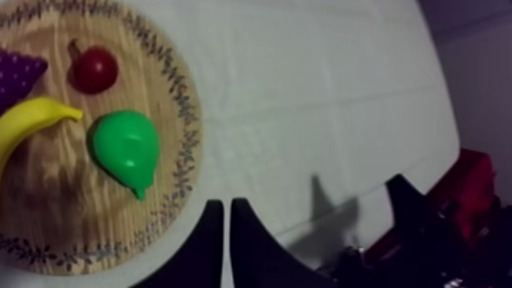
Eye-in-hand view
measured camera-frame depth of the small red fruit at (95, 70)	33 cm
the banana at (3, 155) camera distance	27 cm
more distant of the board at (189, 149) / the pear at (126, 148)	The board
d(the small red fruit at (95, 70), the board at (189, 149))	15 cm
